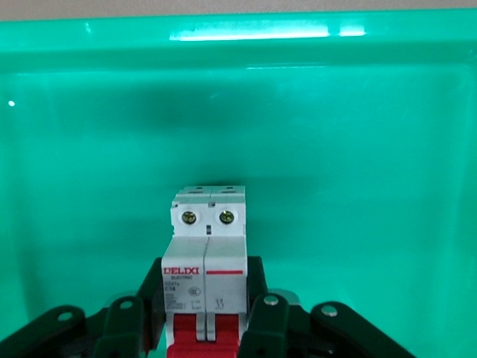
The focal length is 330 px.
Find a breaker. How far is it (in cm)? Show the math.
Position in the image: (205, 260)
Endpoints: (162, 272), (247, 270)
Size in pixels = √((247 − 162)² + (272 − 270)²) = 85 px
Actual size ≈ 3.6 cm
Depth = focal length × actual size ÷ size in pixels = 330 × 3.6 ÷ 85 = 14.0 cm
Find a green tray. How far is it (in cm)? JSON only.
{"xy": [355, 120], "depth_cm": 19.2}
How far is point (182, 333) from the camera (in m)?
0.141
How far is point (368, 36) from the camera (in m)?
0.164
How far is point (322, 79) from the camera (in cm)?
18.7
